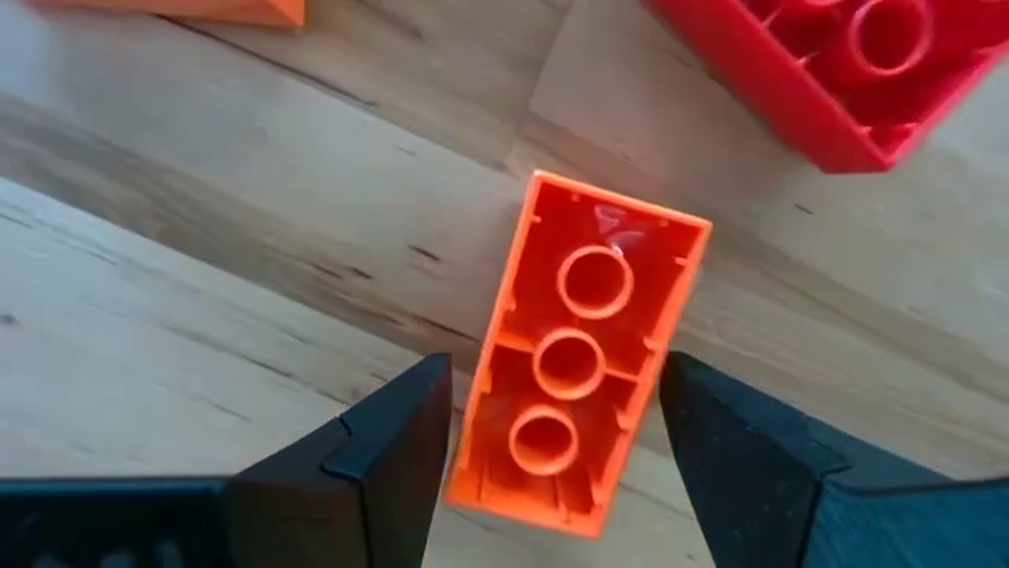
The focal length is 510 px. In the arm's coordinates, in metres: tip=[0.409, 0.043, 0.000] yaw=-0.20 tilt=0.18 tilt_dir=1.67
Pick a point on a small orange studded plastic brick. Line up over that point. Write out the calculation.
Small orange studded plastic brick: pixel (580, 371)
Going straight down, the gripper lands at: (564, 372)
Error right in the image ≈ 0.003 m
Error up in the image ≈ 0.004 m
Image right, in the arm's axes = (cos(yaw), sin(yaw)) = (cos(-0.20), sin(-0.20)) = (0.980, -0.199)
Image up, in the arm's axes = (-sin(yaw), cos(yaw)) = (0.199, 0.980)
Move = error right × image right + error up × image up = 0.003 × (0.980, -0.199) + 0.004 × (0.199, 0.980) = (0.004, 0.003) m
Target = tip + move = (0.409, 0.043) + (0.004, 0.003) = (0.413, 0.046) m
Distance to move = √(0.004² + 0.003²) = 0.005 m
Already lined up (within 0.02 m)? 0.005 < 0.02, so yes
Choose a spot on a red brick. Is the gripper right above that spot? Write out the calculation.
Red brick: pixel (820, 71)
Going straight down, the gripper lands at: (564, 372)
Error right in the image ≈ 0.043 m
Error up in the image ≈ 0.059 m
Image right, in the arm's axes = (cos(yaw), sin(yaw)) = (cos(-0.20), sin(-0.20)) = (0.980, -0.199)
Image up, in the arm's axes = (-sin(yaw), cos(yaw)) = (0.199, 0.980)
Move = error right × image right + error up × image up = 0.043 × (0.980, -0.199) + 0.059 × (0.199, 0.980) = (0.054, 0.049) m
Target = tip + move = (0.409, 0.043) + (0.054, 0.049) = (0.463, 0.092) m
Distance to move = √(0.054² + 0.049²) = 0.073 m
Lined up (within 0.02 m)? 0.073 ≥ 0.02, so no
